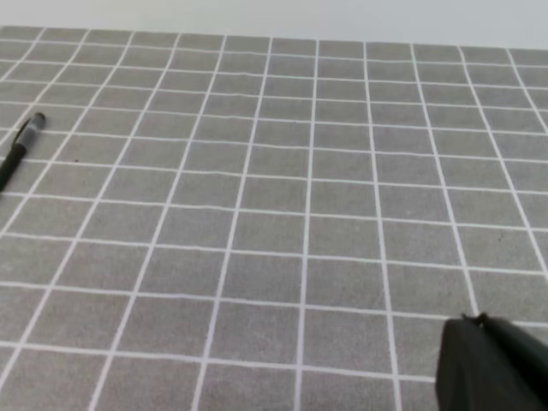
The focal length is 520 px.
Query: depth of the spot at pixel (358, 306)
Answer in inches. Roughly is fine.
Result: 13
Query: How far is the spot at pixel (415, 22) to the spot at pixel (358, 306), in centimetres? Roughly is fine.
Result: 42
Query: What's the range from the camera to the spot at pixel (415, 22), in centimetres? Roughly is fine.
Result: 61
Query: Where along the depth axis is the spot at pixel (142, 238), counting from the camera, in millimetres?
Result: 369
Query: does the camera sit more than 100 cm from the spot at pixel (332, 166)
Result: No
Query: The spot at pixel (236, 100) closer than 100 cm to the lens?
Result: Yes
